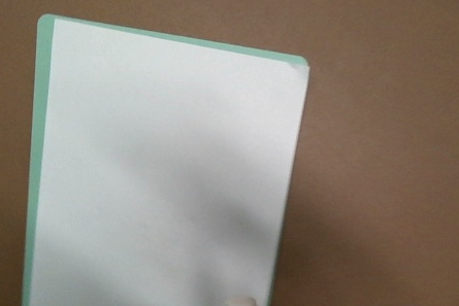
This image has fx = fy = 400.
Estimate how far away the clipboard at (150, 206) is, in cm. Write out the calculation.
Actual size ≈ 22.1 cm
Edges: (28, 186), (280, 228)
Size in the image = √((280 − 28)² + (228 − 186)²) = 255 px
Depth = focal length × actual size ÷ size in the image = 400 × 22.1 ÷ 255 = 34.7 cm
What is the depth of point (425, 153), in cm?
34.2
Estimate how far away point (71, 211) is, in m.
0.35
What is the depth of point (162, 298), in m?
0.36
